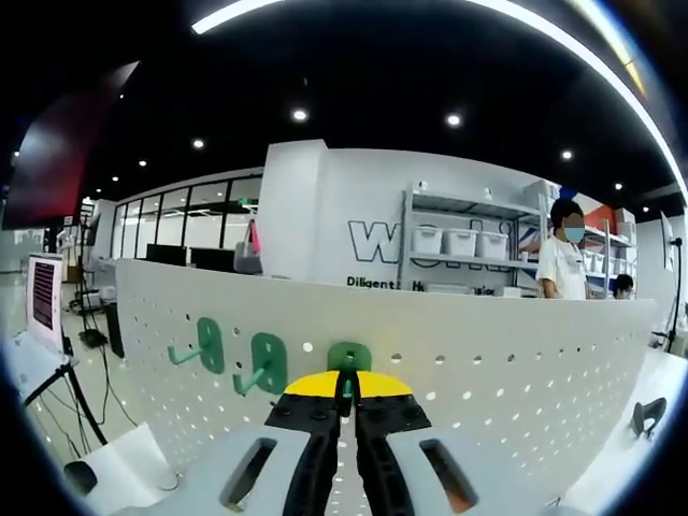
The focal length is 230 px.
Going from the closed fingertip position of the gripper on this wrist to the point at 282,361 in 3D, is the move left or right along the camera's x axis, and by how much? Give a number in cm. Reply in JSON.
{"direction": "left", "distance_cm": 5.2}

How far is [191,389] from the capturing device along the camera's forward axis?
146mm

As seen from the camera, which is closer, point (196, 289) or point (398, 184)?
point (196, 289)

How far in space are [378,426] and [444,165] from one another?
295.6 centimetres

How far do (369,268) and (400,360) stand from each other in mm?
2437

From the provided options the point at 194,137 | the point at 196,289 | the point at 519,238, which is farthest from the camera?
the point at 194,137

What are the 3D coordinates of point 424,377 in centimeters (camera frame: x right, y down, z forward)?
(4.5, 6.6, 11.7)

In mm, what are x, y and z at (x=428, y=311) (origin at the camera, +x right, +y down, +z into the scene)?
(44, 24, 116)

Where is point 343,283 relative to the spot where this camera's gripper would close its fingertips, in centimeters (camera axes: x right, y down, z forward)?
(-6.1, 14.0, 245.1)

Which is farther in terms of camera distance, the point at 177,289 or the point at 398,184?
the point at 398,184

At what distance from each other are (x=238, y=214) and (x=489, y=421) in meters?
3.837

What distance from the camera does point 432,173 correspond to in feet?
8.041

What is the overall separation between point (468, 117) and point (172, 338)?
3.034 meters

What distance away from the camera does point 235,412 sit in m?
0.138

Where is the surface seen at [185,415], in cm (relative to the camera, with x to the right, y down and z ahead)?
(-16.9, 15.5, 15.1)

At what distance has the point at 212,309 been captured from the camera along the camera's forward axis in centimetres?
13.8

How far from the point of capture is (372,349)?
0.121m

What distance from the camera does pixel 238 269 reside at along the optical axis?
2250mm

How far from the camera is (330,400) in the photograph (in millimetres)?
76

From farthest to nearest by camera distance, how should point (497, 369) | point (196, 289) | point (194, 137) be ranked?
point (194, 137) → point (196, 289) → point (497, 369)

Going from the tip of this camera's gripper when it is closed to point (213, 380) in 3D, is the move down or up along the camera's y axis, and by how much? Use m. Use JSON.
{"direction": "down", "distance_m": 0.035}

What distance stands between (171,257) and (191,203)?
2.034 m

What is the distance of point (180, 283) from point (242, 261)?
2.337m

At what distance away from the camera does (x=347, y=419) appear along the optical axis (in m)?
0.124

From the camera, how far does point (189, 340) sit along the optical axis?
14.3 cm

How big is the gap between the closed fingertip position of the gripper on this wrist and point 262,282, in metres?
0.078

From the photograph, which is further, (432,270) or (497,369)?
(432,270)
